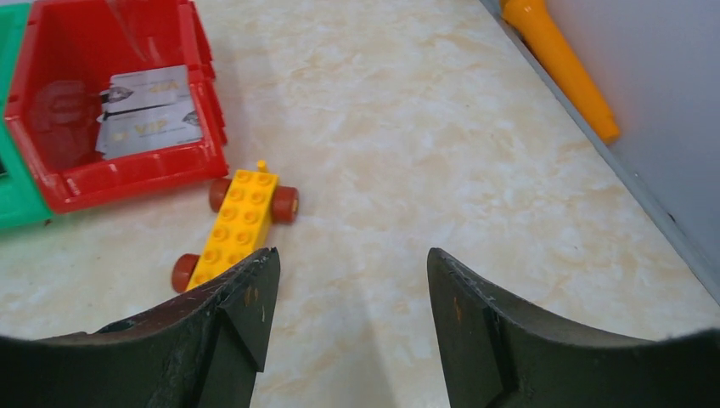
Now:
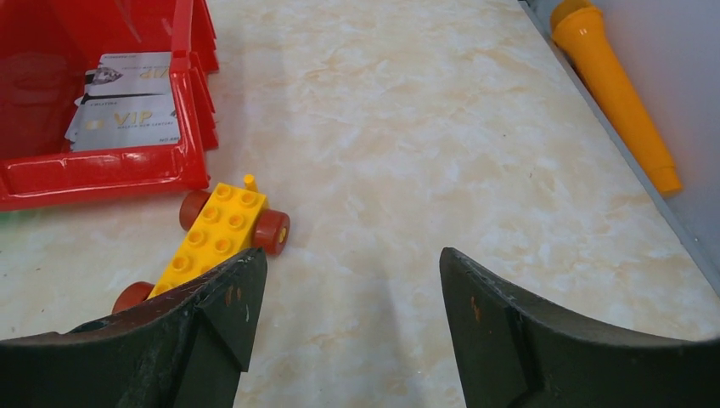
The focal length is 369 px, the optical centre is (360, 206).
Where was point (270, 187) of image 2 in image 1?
[278, 169]
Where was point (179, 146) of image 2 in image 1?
[201, 143]
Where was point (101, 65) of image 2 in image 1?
[113, 85]
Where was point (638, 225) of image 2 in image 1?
[582, 166]
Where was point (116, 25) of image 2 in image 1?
[123, 48]
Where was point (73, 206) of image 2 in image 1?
[115, 206]
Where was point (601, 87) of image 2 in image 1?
[547, 55]
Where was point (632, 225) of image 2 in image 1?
[578, 166]
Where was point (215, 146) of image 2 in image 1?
[225, 142]
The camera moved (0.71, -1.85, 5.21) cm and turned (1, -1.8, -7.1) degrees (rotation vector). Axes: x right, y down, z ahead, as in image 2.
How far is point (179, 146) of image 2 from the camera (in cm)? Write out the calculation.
In image 1: (201, 143)
Lens distortion: small
With the camera's turn undone = (201, 143) rotated by (-1, 1.8, 7.1) degrees = (223, 132)
Parallax in x = 223 − 179 = 44 px
Pixels from centre = 223 − 360 = -137 px
Depth = (focal length × move right − pixels from centre × move ahead) ÷ parallax = (369 × 0.71 − (-137) × 5.21) ÷ 44 = (261.99 − (-713.77)) ÷ 44 = 975.76 ÷ 44 = 22.2 cm
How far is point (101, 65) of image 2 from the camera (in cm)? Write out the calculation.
In image 1: (113, 85)
Lens distortion: small
With the camera's turn undone = (113, 85) rotated by (-1, 1.8, 7.1) degrees = (147, 66)
Parallax in x = 147 − 101 = 46 px
Pixels from centre = 147 − 360 = -213 px
Depth = (focal length × move right − pixels from centre × move ahead) ÷ parallax = (369 × 0.71 − (-213) × 5.21) ÷ 46 = (261.99 − (-1109.73)) ÷ 46 = 1371.72 ÷ 46 = 29.8 cm
